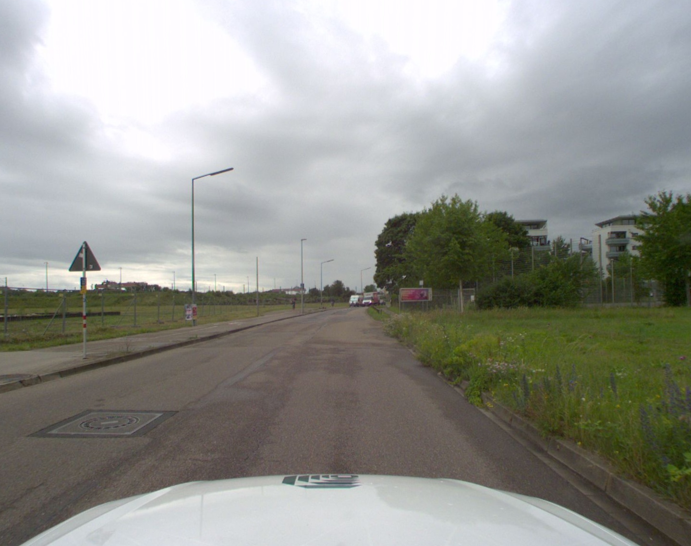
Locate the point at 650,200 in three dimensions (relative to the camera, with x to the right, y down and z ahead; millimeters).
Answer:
(23244, -5366, 37868)

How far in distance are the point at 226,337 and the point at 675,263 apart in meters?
34.3

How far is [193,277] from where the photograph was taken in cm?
2590

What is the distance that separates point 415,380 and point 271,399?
119 inches

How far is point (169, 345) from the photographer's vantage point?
14.4 m

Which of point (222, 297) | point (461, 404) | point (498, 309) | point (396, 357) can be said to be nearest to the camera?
point (461, 404)

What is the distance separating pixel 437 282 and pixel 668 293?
2063cm

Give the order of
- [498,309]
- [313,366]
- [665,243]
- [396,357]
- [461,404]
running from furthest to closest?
[665,243], [498,309], [396,357], [313,366], [461,404]

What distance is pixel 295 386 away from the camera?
7.84 m

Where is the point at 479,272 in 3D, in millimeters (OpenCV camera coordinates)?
(9798, 49, 35315)

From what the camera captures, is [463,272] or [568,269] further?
[568,269]

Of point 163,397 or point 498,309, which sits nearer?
point 163,397

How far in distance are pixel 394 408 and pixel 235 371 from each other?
4.29 meters

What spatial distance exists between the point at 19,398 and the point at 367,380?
5.66 meters

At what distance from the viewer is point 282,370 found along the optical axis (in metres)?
9.50

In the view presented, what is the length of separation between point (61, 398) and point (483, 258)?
3188 centimetres

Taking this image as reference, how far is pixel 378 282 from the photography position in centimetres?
7581

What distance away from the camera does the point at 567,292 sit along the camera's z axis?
29571 millimetres

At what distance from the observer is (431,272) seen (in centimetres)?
3605

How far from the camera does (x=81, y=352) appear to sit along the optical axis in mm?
12044

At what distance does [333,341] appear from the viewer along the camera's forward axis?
51.5ft

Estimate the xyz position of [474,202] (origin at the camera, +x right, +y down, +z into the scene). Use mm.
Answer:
(9925, -5385, 37627)

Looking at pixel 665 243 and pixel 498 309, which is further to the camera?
pixel 665 243
